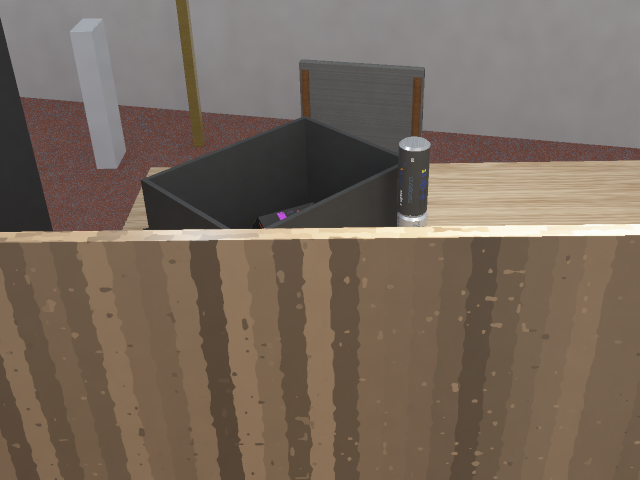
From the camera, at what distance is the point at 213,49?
4197 mm

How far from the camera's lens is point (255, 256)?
747 mm

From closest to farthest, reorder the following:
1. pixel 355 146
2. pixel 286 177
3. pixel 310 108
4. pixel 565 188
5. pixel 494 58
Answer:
pixel 355 146 → pixel 286 177 → pixel 565 188 → pixel 310 108 → pixel 494 58

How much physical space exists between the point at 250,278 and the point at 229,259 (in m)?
0.03

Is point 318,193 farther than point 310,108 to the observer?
No

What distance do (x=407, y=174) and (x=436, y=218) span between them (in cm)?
39.1

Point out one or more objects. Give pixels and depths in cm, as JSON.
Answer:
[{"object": "can", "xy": [413, 176], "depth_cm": 130.4}]

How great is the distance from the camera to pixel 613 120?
3.83 m

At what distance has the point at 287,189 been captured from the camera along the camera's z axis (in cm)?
165.1

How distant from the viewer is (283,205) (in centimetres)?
166.2

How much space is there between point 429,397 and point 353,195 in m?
0.57

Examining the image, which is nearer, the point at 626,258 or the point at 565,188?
the point at 626,258

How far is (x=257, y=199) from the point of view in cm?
160.1

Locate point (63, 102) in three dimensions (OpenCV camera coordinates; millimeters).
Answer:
(-1530, -820, 4602)

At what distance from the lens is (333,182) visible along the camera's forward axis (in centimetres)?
161.8

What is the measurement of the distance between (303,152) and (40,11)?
3308 mm

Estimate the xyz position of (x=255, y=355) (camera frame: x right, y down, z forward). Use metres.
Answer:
(-0.068, 0.122, 0.814)

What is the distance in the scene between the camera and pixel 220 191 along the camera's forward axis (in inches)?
59.89
